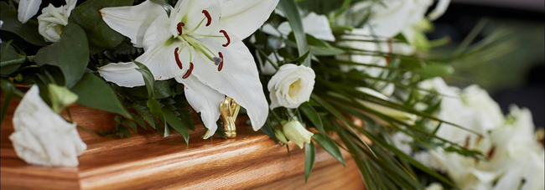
Given 900 millimetres, is the green leaf near [67, 53] nearer the camera than that?
=> Yes.
Give me the direct distance from the lily petal near [235, 77] to the flower bud near [52, 23].
=> 173 millimetres.
Tell me the distance from the viewpoint to the point at [293, 70].
=> 612 millimetres.
How far is the lily petal near [235, 77] from where the picture was taken?
=> 562 millimetres.
What is the depth value of the point at [270, 64]?
=> 678 millimetres.
How far does the flower bud near [52, 23] lie from the point of view of this shot?
=> 541 millimetres.
